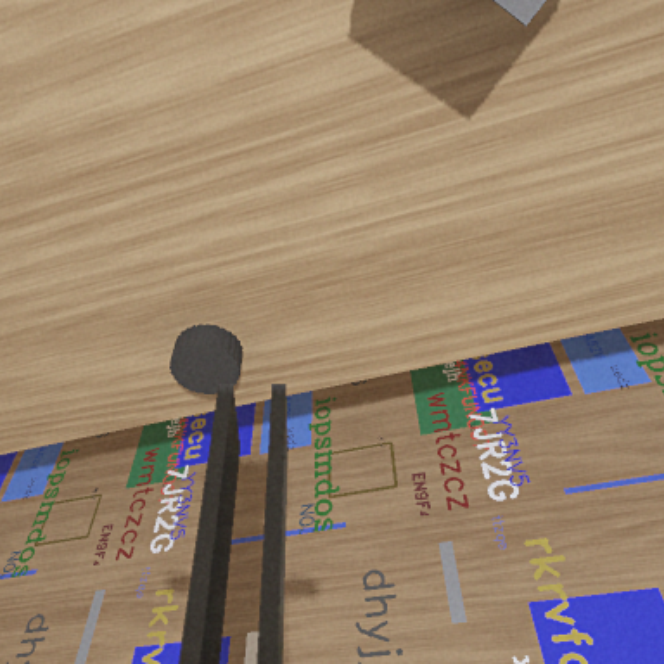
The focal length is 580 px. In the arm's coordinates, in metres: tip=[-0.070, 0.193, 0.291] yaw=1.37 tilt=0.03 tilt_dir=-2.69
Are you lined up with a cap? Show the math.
Cap: at (206, 358)
Spot straight below the gripper: (290, 82)
Error right in the picture: about -0.060 m
Error up in the picture: about -0.181 m
Picture right, in the arm's axes = (cos(yaw), sin(yaw)) = (cos(1.37), sin(1.37)) = (0.199, 0.980)
Picture up, in the arm's axes = (-sin(yaw), cos(yaw)) = (-0.980, 0.199)
Move = error right * picture right + error up * picture up = -0.060 * (0.199, 0.980) + (-0.181) * (-0.980, 0.199) = (0.165, -0.095) m
Goal = tip + move = (-0.070, 0.193) + (0.165, -0.095) = (0.095, 0.098) m
Length of the move = sqrt(0.165^2 + (-0.095)^2) = 0.190 m
Lined up (within 0.02 m)? 0.190 >= 0.02, so no
